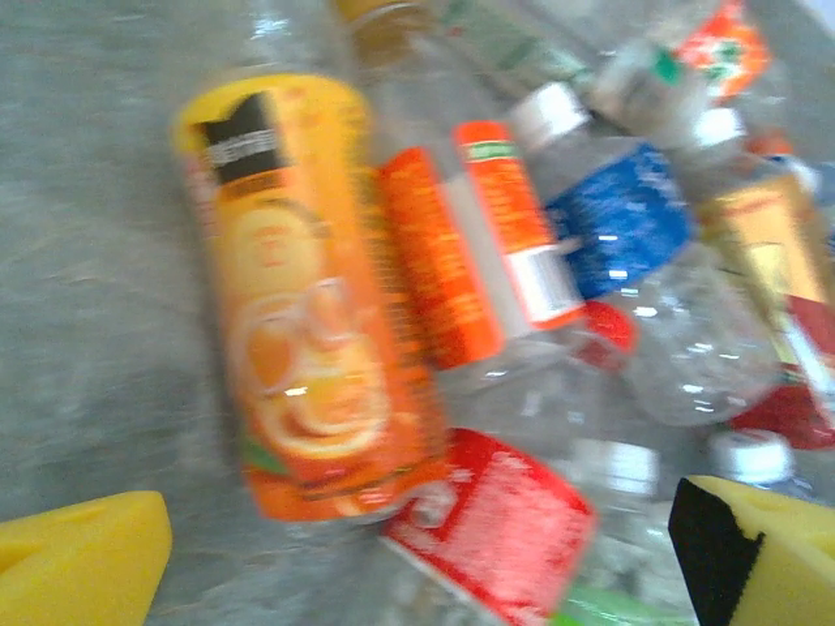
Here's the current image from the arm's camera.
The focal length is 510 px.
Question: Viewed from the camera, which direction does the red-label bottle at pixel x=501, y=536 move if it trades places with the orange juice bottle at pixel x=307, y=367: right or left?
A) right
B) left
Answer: B

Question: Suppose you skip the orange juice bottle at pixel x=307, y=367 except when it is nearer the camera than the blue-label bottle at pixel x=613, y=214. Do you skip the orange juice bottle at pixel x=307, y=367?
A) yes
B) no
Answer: B

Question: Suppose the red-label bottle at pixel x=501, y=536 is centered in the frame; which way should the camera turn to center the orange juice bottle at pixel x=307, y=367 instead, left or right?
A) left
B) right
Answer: A

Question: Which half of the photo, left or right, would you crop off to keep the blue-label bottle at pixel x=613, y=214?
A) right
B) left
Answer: B

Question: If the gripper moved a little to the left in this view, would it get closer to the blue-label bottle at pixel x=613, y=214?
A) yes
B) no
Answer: B

